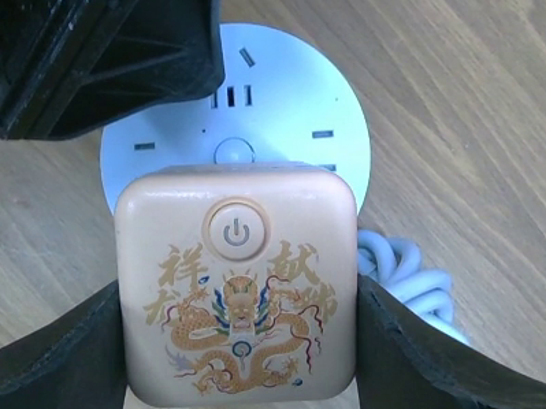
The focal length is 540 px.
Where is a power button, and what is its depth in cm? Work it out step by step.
Pixel: (237, 230)
Opposite edges: (237, 203), (237, 260)
Size in the image = 260 - 203 = 57 px
Physical size ~ 1.3 cm
Depth = focal length * physical size / size in the image = 540 * 1.3 / 57 = 12.3 cm
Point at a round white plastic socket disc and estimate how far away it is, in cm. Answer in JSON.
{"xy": [282, 106], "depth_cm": 19.9}
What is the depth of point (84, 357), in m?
0.10
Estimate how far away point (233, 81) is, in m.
0.20
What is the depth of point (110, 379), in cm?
12.0
